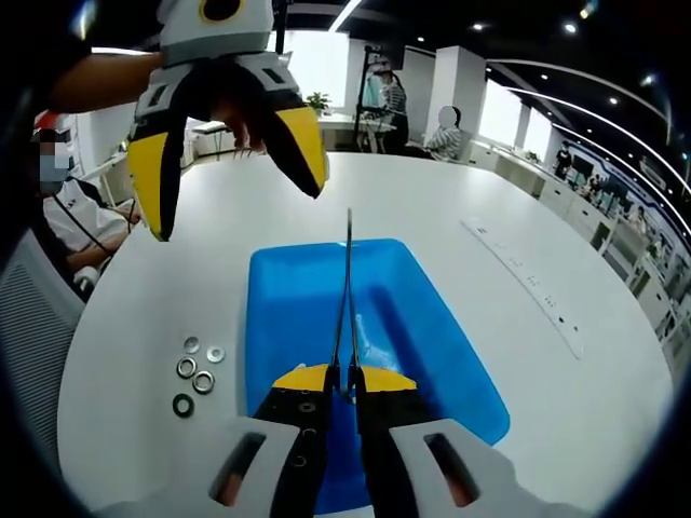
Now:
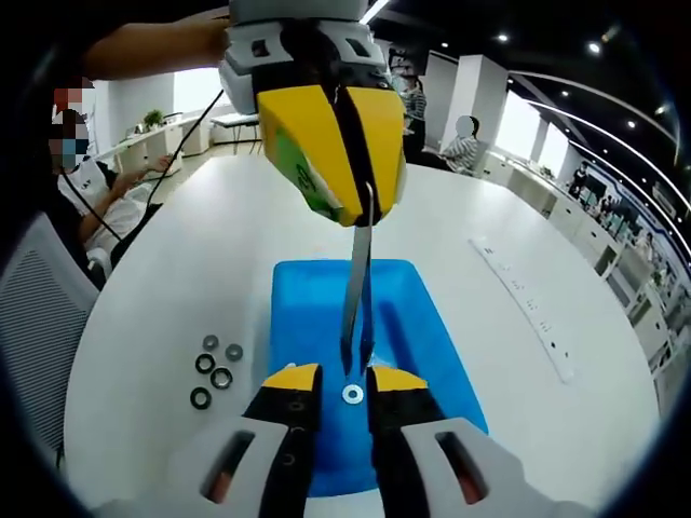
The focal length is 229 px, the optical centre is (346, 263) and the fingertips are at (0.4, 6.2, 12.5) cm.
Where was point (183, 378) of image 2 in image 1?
[165, 385]
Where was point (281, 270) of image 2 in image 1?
[259, 258]
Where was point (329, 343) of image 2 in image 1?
[320, 336]
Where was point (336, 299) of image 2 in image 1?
[321, 286]
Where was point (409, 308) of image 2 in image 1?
[403, 289]
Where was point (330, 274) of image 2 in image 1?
[313, 259]
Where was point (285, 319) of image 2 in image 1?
[268, 313]
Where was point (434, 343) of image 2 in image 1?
[436, 325]
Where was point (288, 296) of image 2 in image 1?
[269, 286]
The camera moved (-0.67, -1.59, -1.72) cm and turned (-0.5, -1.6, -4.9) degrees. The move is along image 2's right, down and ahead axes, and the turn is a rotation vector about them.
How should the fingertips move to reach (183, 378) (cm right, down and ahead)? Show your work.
Match in image 1: (165, 385)
Lens distortion: too large to triangulate
Depth by eye ≈ 13.5 cm
Right of the camera ≈ -13.4 cm
Down from the camera ≈ 9.5 cm
Offset = (right, down, depth) − fingertips = (-13.4, 9.5, 13.5) − (0.4, 6.2, 12.5) = (-13.8, 3.3, 1.0) cm
Between the fingers? no
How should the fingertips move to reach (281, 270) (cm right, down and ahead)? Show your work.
Match in image 1: (259, 258)
Lens distortion: small
With the camera's turn undone = (259, 258) rotated by (0.5, 1.6, 4.9) degrees = (267, 249)
Shift in y = 249 − 270 = -21 px
Pixels from centre = 249 − 263 = -14 px
Depth = (focal length × move down − pixels from centre × move ahead) ÷ shift = (229 × (-1.59) − (-14) × (-1.72)) ÷ (-21) = (-364.11 − 24.08) ÷ (-21) = -388.19 ÷ (-21) = 18.5 cm
Right of the camera ≈ -5.4 cm
Down from the camera ≈ 0.6 cm
Offset = (right, down, depth) − fingertips = (-5.4, 0.6, 18.5) − (0.4, 6.2, 12.5) = (-5.8, -5.6, 6.0) cm
Between the fingers? no
